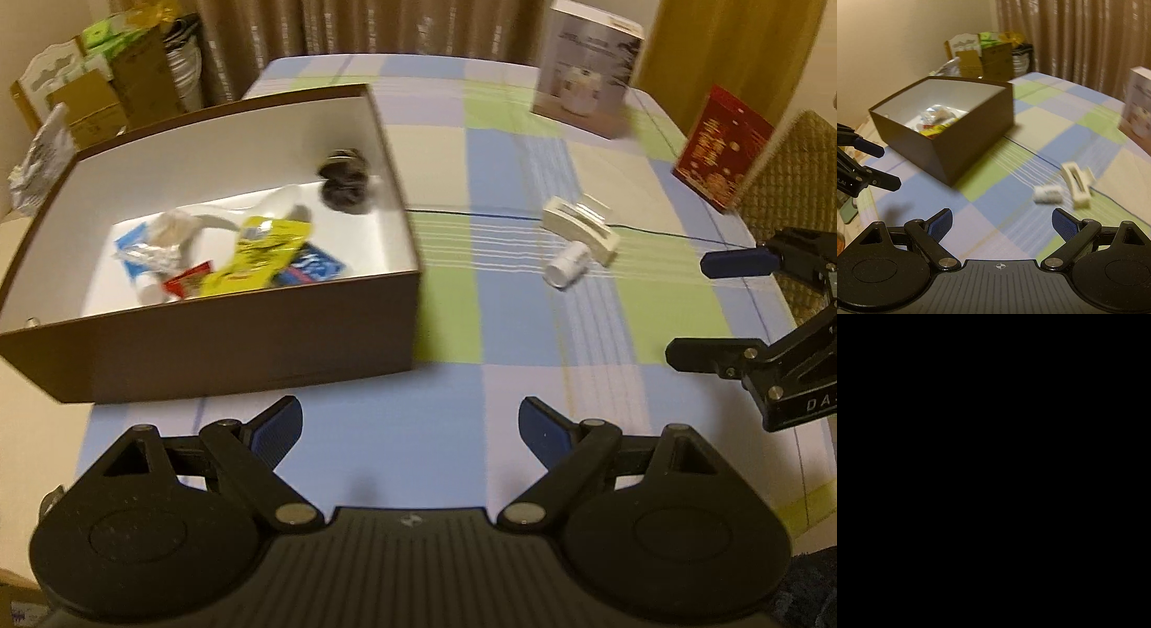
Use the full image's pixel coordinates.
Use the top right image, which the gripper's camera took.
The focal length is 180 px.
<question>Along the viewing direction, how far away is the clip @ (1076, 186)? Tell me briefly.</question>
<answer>Roughly 0.280 metres.</answer>
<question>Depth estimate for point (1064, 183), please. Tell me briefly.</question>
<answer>That's 0.318 metres.</answer>
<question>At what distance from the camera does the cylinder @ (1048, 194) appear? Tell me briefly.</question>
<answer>Its depth is about 0.279 metres.</answer>
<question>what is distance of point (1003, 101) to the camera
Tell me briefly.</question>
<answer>The camera is 0.388 metres from point (1003, 101).</answer>
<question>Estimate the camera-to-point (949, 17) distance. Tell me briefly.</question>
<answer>Depth: 1.395 metres.</answer>
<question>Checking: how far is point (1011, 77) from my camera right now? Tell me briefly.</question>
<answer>It's 1.519 metres away.</answer>
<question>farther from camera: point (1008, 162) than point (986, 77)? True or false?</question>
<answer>False.</answer>
